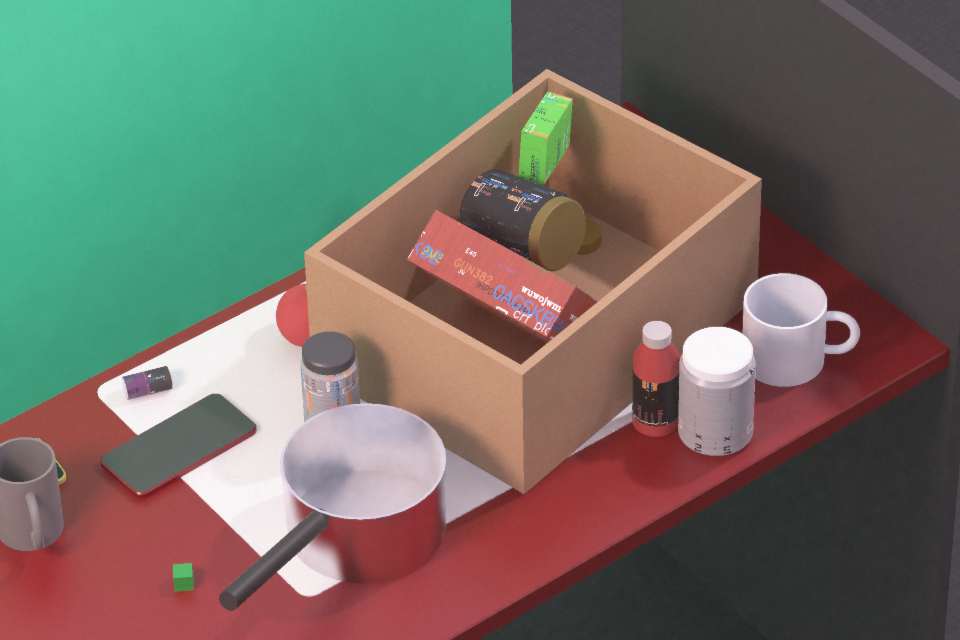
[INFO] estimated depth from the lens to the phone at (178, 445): 4.17m
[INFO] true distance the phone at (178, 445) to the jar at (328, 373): 0.20m
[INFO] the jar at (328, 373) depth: 4.09m
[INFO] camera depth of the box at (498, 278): 4.15m
